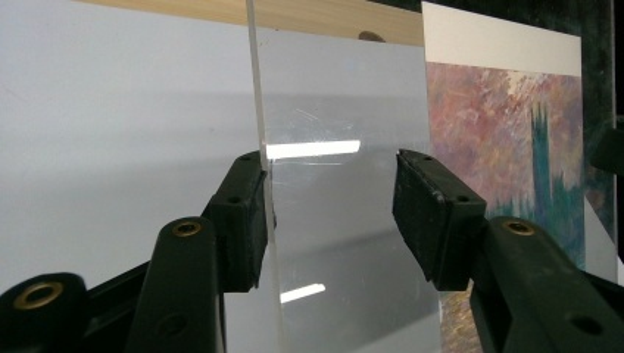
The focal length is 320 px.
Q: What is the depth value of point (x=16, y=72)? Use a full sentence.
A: The camera is separated from point (x=16, y=72) by 19.4 centimeters.
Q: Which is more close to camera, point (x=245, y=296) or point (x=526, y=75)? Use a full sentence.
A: Of point (x=245, y=296) and point (x=526, y=75), nearest the camera position is point (x=526, y=75).
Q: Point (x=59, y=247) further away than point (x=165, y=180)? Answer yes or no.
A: no
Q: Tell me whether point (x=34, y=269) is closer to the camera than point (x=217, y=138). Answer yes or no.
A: yes
